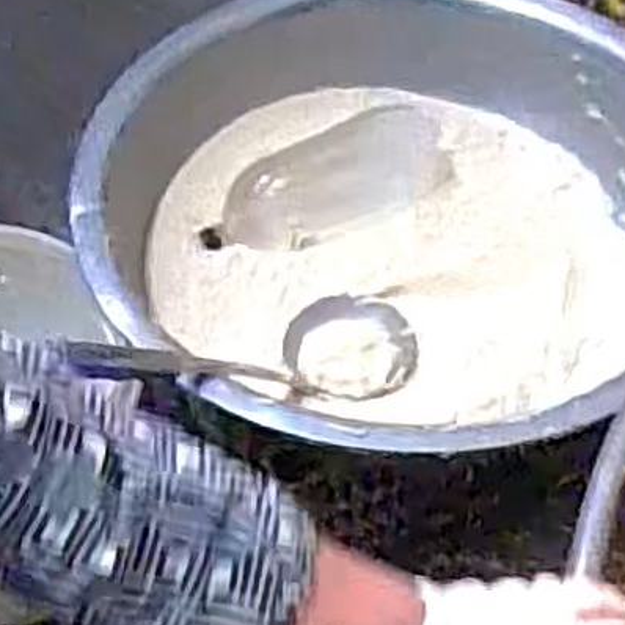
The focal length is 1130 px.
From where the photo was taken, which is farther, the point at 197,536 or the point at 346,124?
the point at 346,124

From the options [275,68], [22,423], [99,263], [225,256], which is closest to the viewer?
[22,423]

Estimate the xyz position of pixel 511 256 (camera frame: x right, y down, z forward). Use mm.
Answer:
(174, -49, 997)

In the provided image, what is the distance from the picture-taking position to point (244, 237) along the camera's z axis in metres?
1.027

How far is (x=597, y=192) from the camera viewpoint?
1.055 m

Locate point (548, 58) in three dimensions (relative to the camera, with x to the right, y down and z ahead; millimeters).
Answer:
(221, -237, 1072)

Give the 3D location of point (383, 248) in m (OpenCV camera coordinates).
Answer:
(0.063, -0.056, 1.003)

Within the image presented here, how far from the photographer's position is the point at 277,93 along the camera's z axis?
1.176 metres

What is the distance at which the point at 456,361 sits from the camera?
0.937 m

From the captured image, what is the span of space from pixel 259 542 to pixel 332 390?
1.524ft

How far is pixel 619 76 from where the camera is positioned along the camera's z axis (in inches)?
41.35

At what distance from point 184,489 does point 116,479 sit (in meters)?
0.030

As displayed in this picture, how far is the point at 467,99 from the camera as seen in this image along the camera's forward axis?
112.0cm

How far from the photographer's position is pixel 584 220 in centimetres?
102.9

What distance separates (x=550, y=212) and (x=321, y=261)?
21.6 centimetres

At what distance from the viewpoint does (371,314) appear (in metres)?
0.963

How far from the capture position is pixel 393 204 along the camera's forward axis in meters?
1.035

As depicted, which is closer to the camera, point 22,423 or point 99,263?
point 22,423

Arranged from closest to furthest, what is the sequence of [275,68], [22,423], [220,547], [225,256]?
[22,423], [220,547], [225,256], [275,68]

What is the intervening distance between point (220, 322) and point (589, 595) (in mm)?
522

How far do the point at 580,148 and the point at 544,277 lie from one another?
170mm

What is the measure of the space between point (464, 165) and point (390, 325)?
0.201 meters
